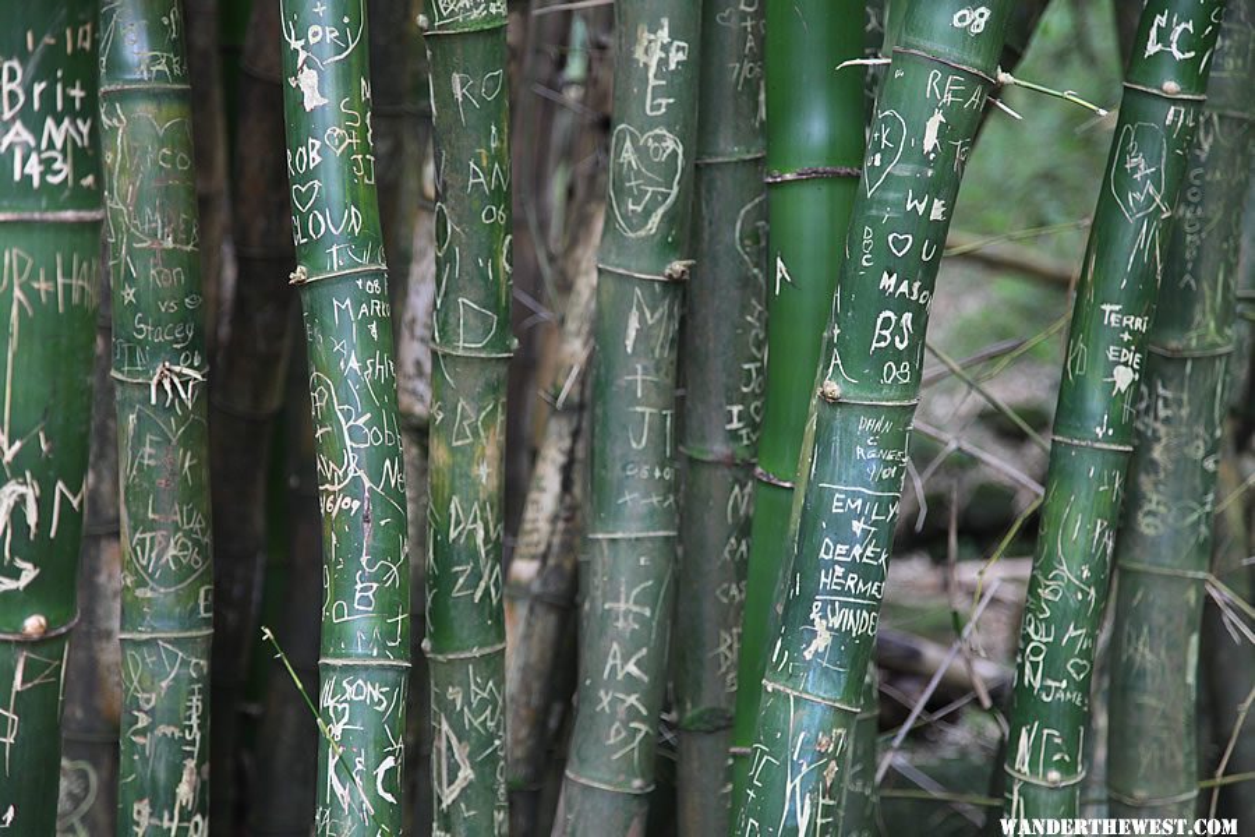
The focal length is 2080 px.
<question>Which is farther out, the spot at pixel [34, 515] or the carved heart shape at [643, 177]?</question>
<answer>The carved heart shape at [643, 177].</answer>
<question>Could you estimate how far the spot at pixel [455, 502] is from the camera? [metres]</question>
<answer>2.12 meters.</answer>
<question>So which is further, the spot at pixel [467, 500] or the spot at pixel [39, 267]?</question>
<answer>The spot at pixel [467, 500].</answer>
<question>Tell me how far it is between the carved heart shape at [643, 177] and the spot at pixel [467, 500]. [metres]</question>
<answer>0.37 meters.</answer>
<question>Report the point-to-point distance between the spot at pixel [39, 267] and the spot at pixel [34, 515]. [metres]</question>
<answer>0.22 meters.</answer>
